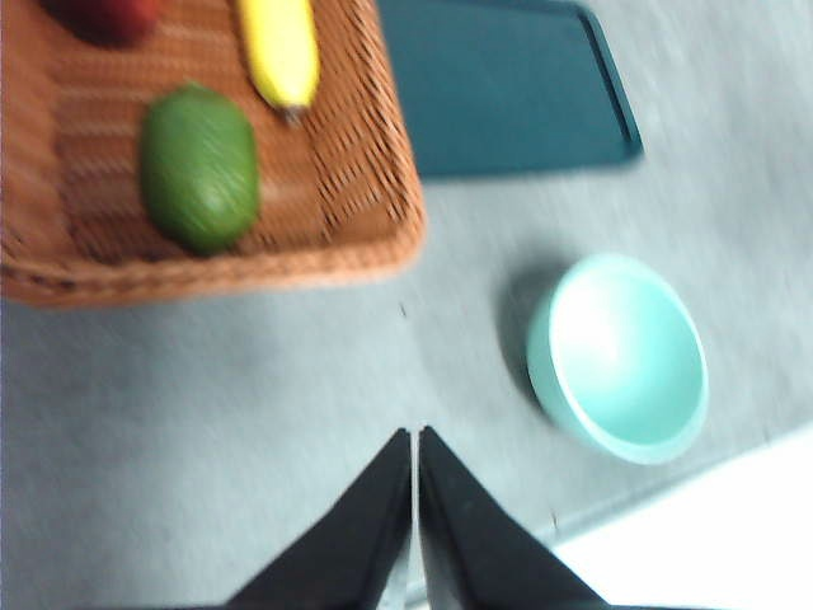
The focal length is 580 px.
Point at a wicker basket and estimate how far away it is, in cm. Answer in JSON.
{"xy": [253, 262], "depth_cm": 26.3}
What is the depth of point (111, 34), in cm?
28.8
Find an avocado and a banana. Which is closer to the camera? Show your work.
Avocado: at (200, 168), depth ≈ 26.1 cm
Banana: at (282, 52), depth ≈ 31.5 cm
Compare the depths: 26.1 < 31.5
Answer: avocado
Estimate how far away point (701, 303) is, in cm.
47.0
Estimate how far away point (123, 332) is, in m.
0.281
